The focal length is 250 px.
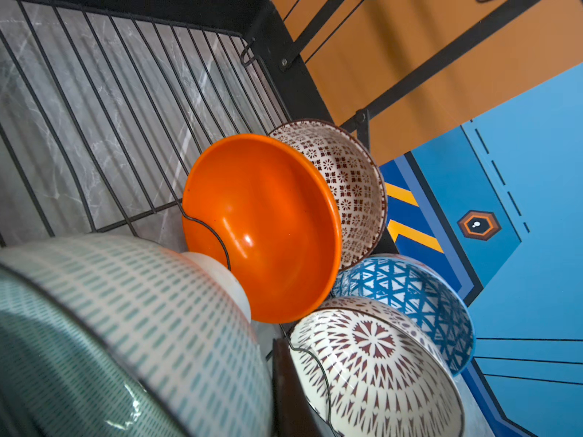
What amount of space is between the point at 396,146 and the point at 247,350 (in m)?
0.39

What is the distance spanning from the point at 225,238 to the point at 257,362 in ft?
0.37

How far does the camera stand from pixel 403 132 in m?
0.38

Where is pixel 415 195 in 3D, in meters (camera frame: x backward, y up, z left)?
(-0.406, 0.035, -0.189)

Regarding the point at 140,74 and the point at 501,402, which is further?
the point at 501,402

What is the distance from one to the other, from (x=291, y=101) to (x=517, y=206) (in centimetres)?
31.5

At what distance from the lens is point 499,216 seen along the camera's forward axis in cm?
36.5

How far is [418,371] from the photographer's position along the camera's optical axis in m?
0.20

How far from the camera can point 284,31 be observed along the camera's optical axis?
26.4cm

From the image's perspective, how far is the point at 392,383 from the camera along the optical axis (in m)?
0.21

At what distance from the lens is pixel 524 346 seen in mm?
420

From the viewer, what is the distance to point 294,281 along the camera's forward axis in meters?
0.16

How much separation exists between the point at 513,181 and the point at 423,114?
0.13m

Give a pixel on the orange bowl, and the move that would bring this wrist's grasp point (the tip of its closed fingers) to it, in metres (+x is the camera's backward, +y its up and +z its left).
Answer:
(262, 227), offset (-0.077, 0.042, 0.009)

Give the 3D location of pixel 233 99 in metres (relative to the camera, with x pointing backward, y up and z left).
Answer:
(-0.268, 0.126, 0.066)

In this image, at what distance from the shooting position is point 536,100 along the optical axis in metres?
0.30

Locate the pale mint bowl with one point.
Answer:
(111, 321)

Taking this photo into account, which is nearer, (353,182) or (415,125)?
(353,182)

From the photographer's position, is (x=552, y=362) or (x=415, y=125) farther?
(x=552, y=362)
